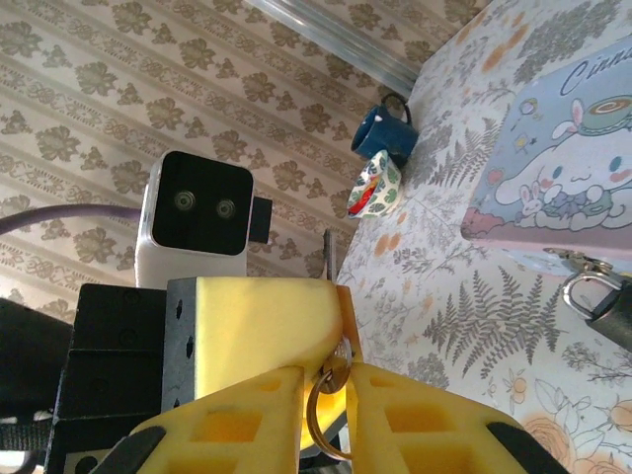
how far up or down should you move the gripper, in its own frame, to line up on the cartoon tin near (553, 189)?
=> 0.4 cm up.
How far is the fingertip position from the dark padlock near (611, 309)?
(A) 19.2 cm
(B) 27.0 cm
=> A
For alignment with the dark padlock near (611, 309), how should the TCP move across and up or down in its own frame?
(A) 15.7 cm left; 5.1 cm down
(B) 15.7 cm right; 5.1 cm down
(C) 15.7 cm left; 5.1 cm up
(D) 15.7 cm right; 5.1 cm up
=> B
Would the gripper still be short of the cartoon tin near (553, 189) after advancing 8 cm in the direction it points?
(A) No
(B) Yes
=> B
